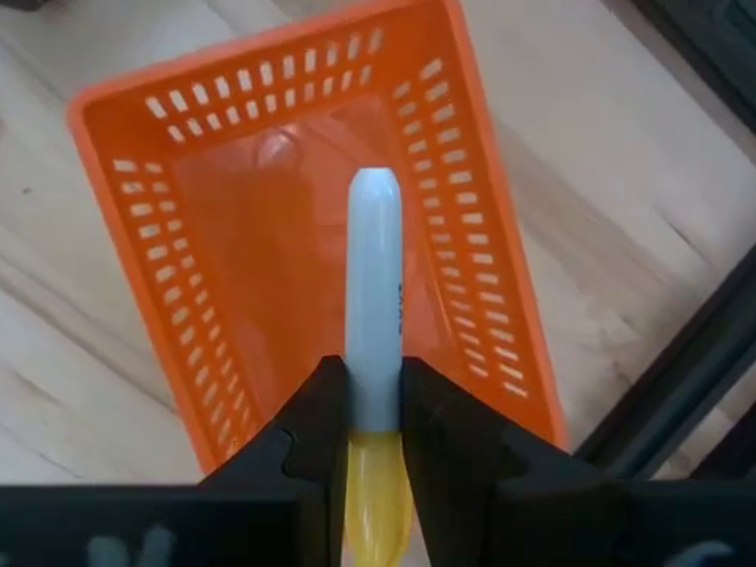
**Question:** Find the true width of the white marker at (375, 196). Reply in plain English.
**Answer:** To fit around the white marker at (375, 196), the fingers should spread 0.4 in.

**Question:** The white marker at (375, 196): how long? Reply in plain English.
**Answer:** A ruler laid along the white marker at (375, 196) would read about 2.0 in.

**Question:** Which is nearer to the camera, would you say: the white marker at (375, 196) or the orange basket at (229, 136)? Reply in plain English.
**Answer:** For the white marker at (375, 196) versus the orange basket at (229, 136), closer to the camera is the white marker.

